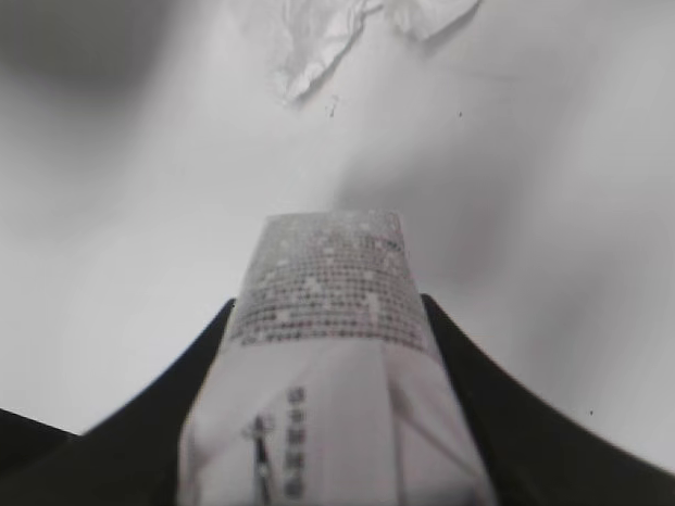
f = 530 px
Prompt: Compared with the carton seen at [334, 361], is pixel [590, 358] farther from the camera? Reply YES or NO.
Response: YES.

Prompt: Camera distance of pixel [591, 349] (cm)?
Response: Roughly 25.9 centimeters.

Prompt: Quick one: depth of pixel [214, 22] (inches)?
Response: Roughly 7.9 inches.

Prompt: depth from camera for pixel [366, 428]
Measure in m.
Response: Roughly 0.065 meters.

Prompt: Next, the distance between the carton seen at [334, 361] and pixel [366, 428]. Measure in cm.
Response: Roughly 1.0 centimeters.

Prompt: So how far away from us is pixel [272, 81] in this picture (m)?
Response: Roughly 0.209 meters.

